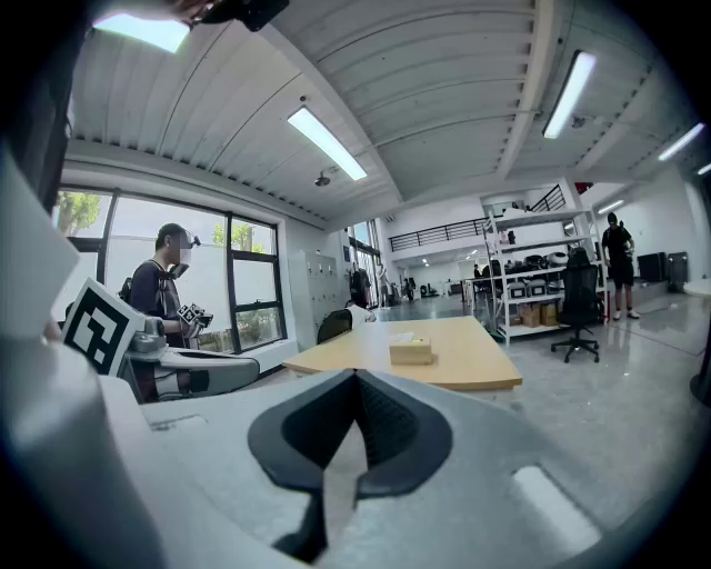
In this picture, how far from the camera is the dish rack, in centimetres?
This photo doesn't show any dish rack.
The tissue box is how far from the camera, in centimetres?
59 cm.
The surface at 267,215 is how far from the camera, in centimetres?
Around 243 cm.
